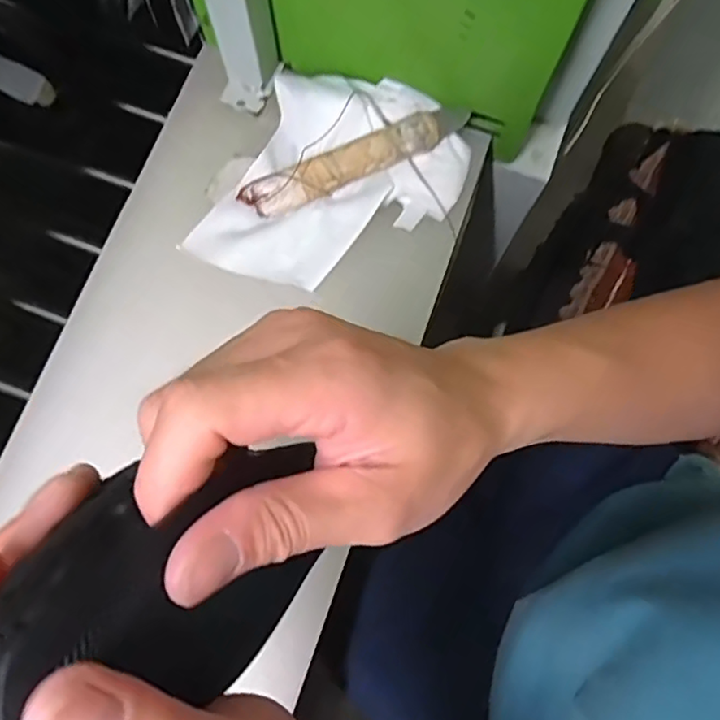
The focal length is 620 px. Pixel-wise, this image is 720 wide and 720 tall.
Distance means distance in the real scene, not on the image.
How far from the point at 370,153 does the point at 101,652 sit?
14.64 inches

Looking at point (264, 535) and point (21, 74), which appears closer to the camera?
point (264, 535)

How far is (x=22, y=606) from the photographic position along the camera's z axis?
0.493 ft

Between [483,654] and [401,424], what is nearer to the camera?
[401,424]

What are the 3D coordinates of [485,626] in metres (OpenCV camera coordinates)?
(0.103, 0.219, 0.508)

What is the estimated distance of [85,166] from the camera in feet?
1.701

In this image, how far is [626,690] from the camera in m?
0.291

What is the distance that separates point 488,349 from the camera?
10.26 inches

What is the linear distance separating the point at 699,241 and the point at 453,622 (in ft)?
1.556

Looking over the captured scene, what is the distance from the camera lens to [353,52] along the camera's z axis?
0.451 meters

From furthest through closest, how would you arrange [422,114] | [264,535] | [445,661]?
[445,661] > [422,114] > [264,535]

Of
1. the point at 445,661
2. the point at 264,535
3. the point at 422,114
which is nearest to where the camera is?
the point at 264,535

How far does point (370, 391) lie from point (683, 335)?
19.8 centimetres

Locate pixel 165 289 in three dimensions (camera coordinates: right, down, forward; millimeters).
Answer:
(-156, -56, 495)

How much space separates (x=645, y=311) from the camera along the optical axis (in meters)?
0.319

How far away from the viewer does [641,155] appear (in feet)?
2.363

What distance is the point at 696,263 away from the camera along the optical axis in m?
0.678

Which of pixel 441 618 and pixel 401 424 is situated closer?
pixel 401 424

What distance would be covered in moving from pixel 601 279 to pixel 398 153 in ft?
1.149

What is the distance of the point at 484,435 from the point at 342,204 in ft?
0.881

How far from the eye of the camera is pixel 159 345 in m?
0.500

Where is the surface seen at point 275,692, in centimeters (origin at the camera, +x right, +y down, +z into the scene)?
(-5.0, 19.8, 36.7)

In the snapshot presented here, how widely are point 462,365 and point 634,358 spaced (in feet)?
0.299
